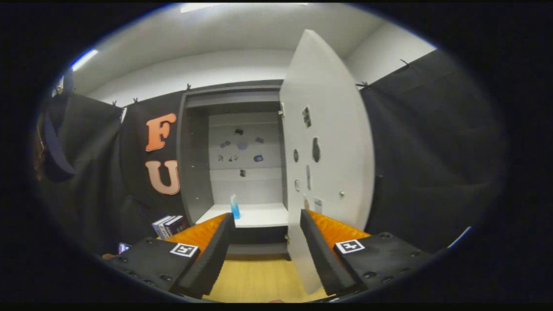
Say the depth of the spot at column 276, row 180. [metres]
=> 0.872 metres.
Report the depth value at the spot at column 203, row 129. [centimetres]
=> 73.5 centimetres.
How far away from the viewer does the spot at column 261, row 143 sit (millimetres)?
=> 863 millimetres.
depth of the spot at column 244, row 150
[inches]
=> 33.6 inches.
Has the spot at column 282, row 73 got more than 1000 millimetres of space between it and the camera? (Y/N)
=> Y.
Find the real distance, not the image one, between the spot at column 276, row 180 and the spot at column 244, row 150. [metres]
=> 0.259 metres.
